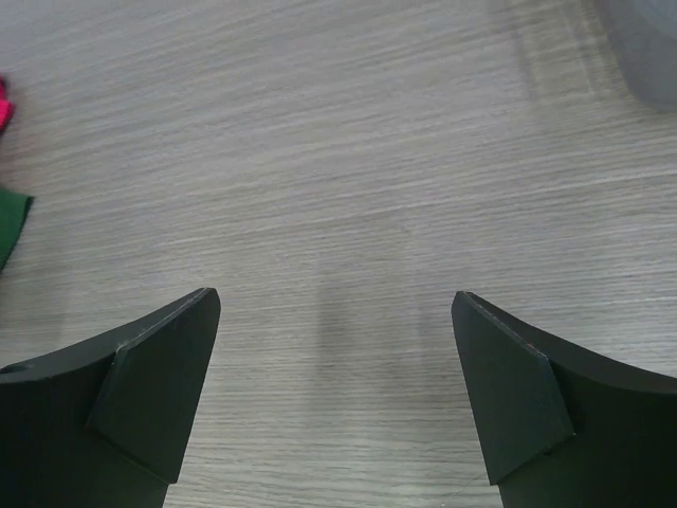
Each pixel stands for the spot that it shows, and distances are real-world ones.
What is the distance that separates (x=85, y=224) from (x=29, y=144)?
12.2 centimetres

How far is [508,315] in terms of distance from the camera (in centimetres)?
11.8

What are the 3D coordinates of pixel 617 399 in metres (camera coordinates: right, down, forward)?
(0.042, 0.022, 0.062)

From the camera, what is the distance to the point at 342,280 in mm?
249

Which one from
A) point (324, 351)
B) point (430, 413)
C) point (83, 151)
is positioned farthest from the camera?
point (83, 151)

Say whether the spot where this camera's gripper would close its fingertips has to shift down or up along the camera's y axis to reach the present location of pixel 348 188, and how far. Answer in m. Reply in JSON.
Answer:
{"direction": "up", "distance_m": 0.059}

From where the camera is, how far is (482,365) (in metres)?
0.121

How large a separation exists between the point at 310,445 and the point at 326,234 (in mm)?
123

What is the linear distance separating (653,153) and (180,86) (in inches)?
12.99

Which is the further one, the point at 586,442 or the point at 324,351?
the point at 324,351

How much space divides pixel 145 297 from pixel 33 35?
0.335 meters

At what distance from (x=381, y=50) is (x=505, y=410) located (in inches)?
10.11

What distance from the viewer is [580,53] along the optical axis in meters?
0.243

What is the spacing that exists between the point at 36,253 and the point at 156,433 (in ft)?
1.014

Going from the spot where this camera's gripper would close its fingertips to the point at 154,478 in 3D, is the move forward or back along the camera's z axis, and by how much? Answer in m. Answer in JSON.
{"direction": "back", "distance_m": 0.047}

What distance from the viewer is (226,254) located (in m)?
0.279

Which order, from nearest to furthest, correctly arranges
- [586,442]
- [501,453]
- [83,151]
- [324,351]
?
1. [586,442]
2. [501,453]
3. [324,351]
4. [83,151]

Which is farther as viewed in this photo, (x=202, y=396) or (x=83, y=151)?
(x=83, y=151)

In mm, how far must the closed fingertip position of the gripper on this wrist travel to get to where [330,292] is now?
100

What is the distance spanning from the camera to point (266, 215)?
27.8cm

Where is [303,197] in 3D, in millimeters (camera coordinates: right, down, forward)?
(-24, -37, 273)

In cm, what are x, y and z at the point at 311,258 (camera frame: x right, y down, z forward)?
(-1.8, 0.3, 25.9)

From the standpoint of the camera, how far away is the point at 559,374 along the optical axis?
7.9cm

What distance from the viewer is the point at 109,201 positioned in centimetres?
32.5

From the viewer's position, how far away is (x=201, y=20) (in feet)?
1.148

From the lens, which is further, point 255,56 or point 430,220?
point 255,56

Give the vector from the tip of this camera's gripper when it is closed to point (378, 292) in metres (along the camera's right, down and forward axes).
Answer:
(0.025, 0.005, 0.092)
